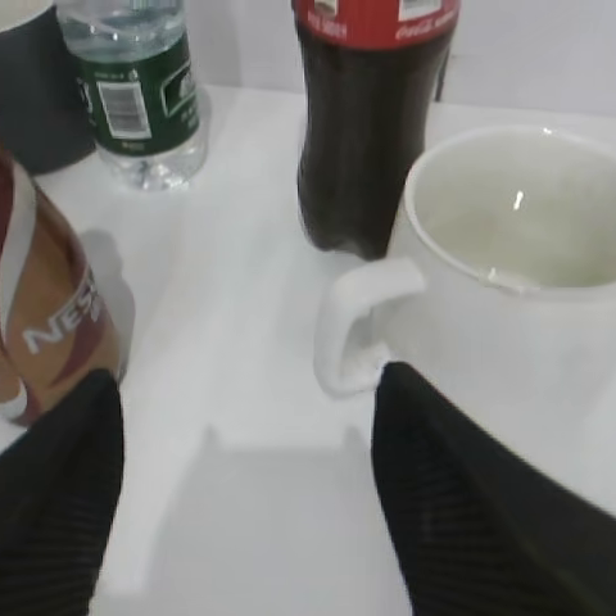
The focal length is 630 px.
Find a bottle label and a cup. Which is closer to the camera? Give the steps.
Bottle label: pixel (143, 108), depth: about 30.5 cm
Cup: pixel (493, 225), depth: about 23.8 cm
Comparison: 23.8 < 30.5
Answer: cup
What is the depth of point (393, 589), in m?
0.206
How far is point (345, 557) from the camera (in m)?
0.213
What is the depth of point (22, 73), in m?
0.321
